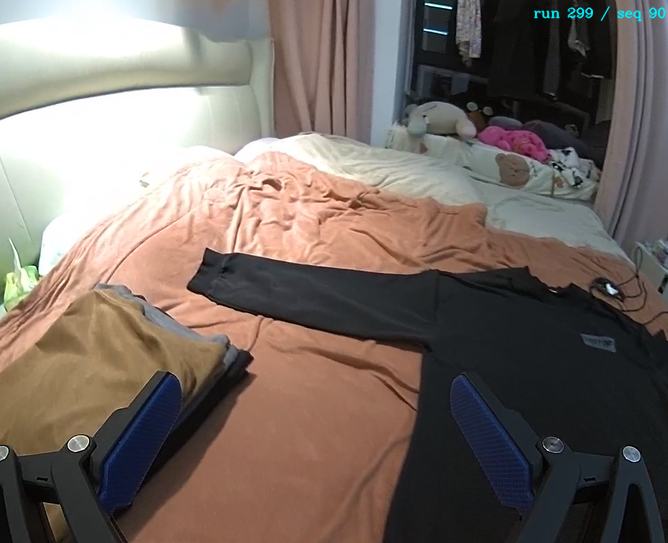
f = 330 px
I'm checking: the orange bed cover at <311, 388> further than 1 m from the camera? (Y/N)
N
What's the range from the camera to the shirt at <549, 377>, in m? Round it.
Somewhere near 0.43 m.
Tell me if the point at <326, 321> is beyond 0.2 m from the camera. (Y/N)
Y
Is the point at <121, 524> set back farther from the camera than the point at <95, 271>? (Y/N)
N
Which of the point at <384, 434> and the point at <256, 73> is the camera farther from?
The point at <256, 73>, by depth.
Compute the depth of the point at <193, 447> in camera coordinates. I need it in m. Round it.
The point at <193, 447> sits about 0.30 m away.
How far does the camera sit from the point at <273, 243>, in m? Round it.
Approximately 0.71 m.
